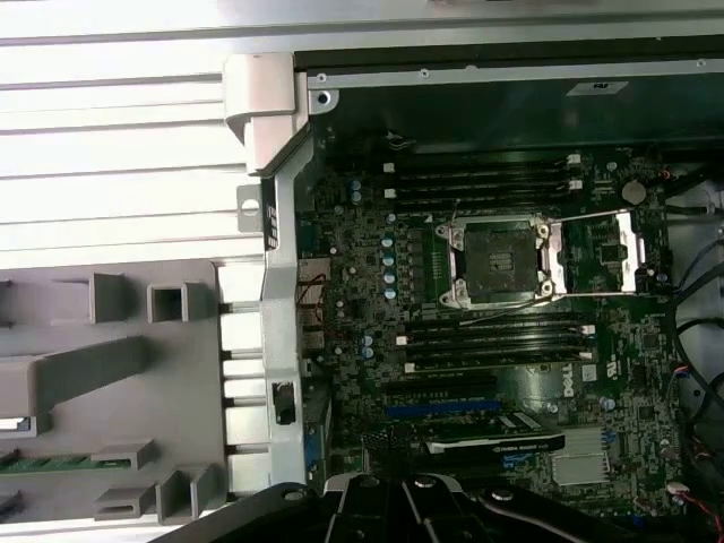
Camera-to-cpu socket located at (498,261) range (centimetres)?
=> 36.3
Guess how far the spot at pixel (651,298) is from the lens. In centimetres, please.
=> 36.7
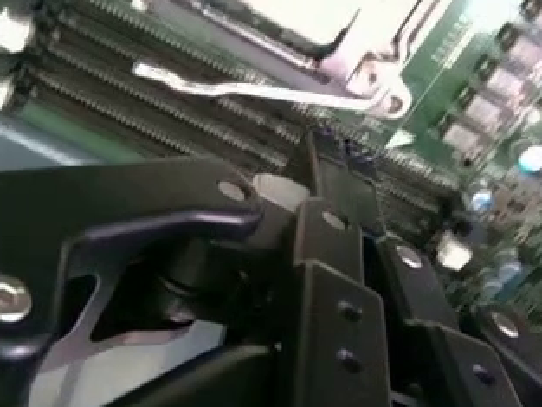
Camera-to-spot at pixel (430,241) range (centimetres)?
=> 22.4
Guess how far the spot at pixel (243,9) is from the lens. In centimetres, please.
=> 19.1
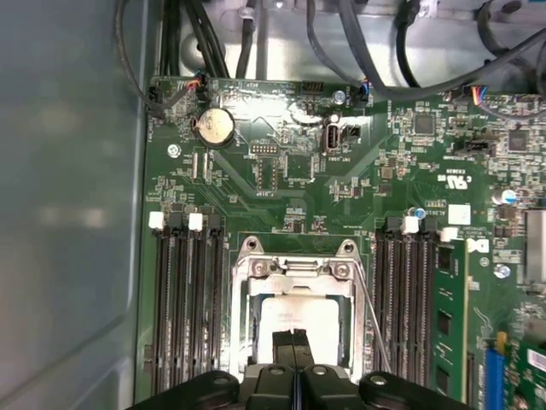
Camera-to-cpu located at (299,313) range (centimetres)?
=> 18.5
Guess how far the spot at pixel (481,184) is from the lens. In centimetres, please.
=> 20.0
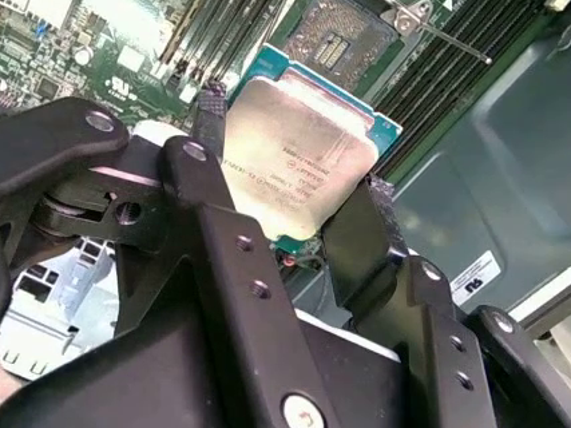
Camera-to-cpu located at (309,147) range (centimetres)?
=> 14.4
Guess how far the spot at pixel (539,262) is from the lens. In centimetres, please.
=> 22.8
